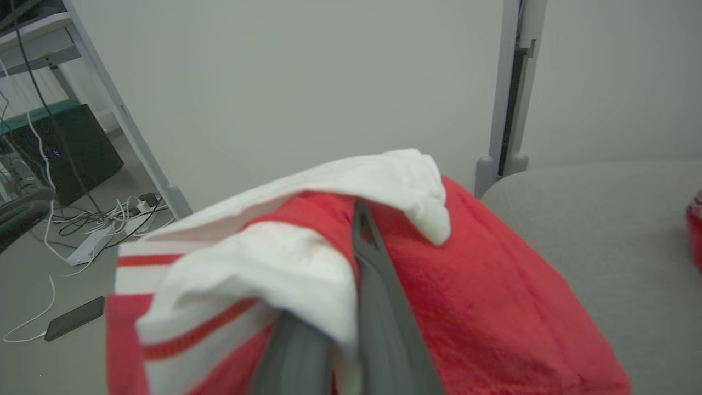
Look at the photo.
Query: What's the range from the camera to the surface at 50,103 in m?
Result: 1.466 meters
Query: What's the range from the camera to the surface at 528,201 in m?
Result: 0.363 meters
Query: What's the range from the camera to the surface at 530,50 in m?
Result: 0.538 meters
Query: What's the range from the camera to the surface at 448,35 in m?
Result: 0.545 meters
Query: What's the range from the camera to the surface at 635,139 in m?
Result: 0.601 meters
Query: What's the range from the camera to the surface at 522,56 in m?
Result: 0.550 meters
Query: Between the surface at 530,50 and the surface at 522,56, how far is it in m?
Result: 0.017 meters
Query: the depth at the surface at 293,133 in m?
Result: 0.715 meters
